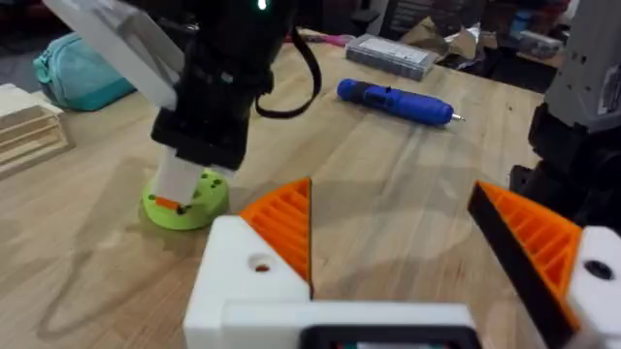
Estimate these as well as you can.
Need depth of point (16, 313) from the camera. In metres, please. Roughly is fine.
0.28 meters from the camera.
Give me the depth of point (571, 180). In metres, please. Roughly is fine.
The depth is 0.34 meters.
Who is nearer to the camera, point (245, 122) or point (158, 255)?
Point (245, 122) is closer to the camera.
please estimate depth for point (214, 325)
In metres, please. Roughly is fine.
The camera is 0.09 meters from point (214, 325).
Can you tell how far point (29, 182) is from the camera, in metres? Roughly is fine.
It's 0.39 meters away.
